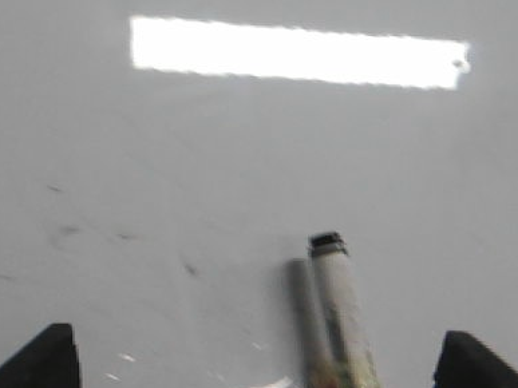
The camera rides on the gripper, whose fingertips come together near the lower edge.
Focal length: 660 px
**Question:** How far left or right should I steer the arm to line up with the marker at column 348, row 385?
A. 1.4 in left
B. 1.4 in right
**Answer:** B. 1.4 in right

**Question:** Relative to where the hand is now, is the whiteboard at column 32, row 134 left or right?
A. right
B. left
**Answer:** B. left

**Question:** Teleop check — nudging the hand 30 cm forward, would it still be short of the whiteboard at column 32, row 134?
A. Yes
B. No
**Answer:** B. No

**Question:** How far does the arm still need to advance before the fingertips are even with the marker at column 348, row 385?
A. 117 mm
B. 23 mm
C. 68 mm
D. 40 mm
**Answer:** A. 117 mm

